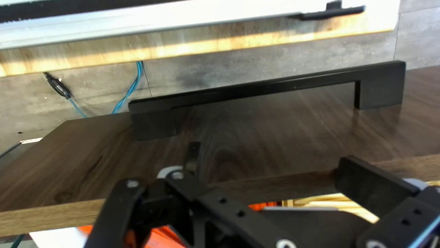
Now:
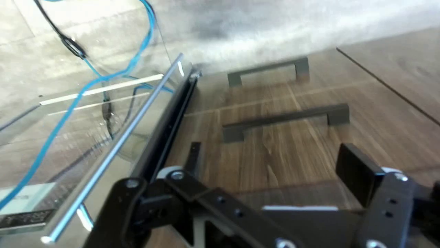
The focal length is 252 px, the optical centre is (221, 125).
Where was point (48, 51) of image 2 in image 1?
[33, 89]
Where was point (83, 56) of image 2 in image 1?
[68, 96]
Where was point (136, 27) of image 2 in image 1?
[124, 73]
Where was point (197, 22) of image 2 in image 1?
[182, 73]
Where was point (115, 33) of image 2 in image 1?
[103, 77]
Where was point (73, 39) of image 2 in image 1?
[60, 80]
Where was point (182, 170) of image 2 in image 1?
on the gripper
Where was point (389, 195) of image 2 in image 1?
on the gripper
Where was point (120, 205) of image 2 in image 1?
on the gripper
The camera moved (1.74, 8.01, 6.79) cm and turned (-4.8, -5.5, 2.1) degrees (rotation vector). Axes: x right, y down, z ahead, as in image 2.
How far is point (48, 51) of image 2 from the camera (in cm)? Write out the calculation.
Same point in image 1: (33, 89)
Lens distortion: small
With the camera's turn undone = (33, 89) rotated by (4.8, 5.5, -2.1) degrees = (65, 76)
Disparity in y = 76 - 51 = 25 px
Pixels from centre = 76 - 125 = -49 px
Depth = (focal length * move down - pixels from centre * move ahead) / disparity = (252 * 8.01 - (-49) * 6.79) / 25 = (2018.52 - (-332.71)) / 25 = 2351.23 / 25 = 94.0 cm
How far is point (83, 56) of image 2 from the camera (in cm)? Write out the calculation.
Same point in image 1: (68, 96)
Lens distortion: small
With the camera's turn undone = (68, 96) rotated by (4.8, 5.5, -2.1) degrees = (97, 81)
Disparity in y = 81 - 56 = 25 px
Pixels from centre = 81 - 125 = -44 px
Depth = (focal length * move down - pixels from centre * move ahead) / disparity = (252 * 8.01 - (-44) * 6.79) / 25 = (2018.52 - (-298.76)) / 25 = 2317.28 / 25 = 92.7 cm
